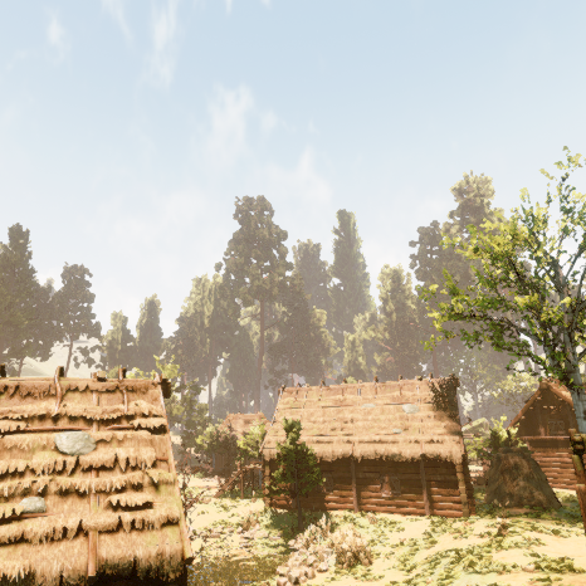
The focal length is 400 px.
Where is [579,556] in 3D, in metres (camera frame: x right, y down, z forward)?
(9.12, 8.56, 13.59)

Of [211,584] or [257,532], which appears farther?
[257,532]

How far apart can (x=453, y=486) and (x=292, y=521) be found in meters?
9.18

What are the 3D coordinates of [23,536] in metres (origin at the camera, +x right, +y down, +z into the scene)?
(-5.97, 5.40, 8.13)

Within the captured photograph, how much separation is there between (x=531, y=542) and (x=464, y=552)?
7.93 ft

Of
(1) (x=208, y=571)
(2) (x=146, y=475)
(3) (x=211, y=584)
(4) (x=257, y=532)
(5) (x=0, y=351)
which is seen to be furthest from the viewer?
(5) (x=0, y=351)

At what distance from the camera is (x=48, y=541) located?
8.20 metres

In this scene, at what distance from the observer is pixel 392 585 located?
592 inches

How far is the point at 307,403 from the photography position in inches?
1175

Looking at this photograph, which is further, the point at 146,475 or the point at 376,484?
the point at 376,484

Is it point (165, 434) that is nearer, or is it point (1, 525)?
point (1, 525)

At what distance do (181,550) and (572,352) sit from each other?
2009cm

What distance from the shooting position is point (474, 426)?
204ft

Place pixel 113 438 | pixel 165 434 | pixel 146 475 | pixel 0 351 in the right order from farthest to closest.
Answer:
pixel 0 351, pixel 165 434, pixel 113 438, pixel 146 475

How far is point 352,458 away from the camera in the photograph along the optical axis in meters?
25.0

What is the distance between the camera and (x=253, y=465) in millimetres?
28667

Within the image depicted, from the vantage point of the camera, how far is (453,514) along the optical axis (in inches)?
885

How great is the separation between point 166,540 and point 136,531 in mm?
759

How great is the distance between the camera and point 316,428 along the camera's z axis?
27.2 metres

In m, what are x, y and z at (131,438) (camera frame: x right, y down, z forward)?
(-4.82, 4.34, 11.33)

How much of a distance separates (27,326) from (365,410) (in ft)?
201

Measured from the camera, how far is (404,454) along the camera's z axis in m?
23.8

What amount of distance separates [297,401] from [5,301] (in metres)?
54.1
